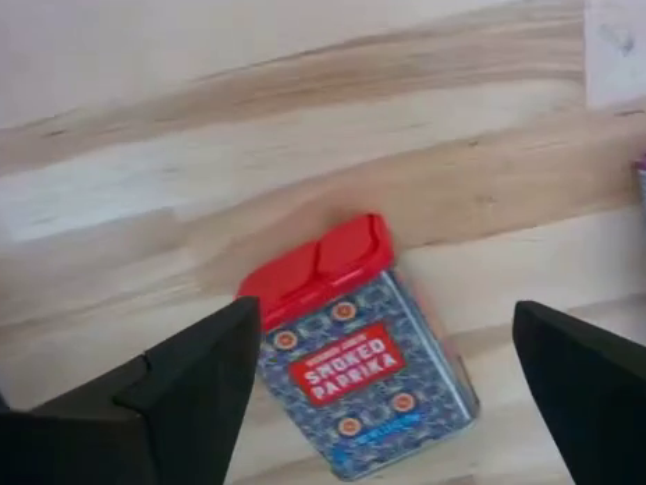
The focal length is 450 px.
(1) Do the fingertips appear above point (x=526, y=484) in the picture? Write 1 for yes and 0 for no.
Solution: 1
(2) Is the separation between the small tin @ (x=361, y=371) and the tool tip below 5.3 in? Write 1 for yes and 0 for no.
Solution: 1
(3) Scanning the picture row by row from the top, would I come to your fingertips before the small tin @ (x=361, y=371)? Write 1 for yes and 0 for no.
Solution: 1
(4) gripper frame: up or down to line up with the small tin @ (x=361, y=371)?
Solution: down
